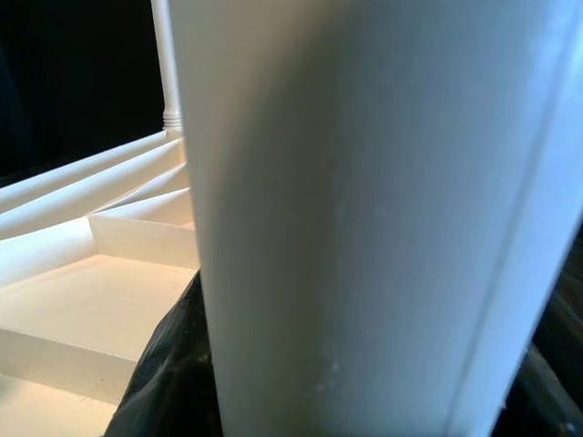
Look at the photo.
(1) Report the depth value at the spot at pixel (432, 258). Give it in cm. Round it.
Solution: 5 cm
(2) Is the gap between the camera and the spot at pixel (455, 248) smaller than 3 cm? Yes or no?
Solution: no
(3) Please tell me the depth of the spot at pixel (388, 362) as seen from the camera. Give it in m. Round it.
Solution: 0.06 m
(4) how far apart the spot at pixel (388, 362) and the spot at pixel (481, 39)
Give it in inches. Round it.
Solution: 2 in
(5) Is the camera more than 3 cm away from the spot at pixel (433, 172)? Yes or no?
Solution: yes
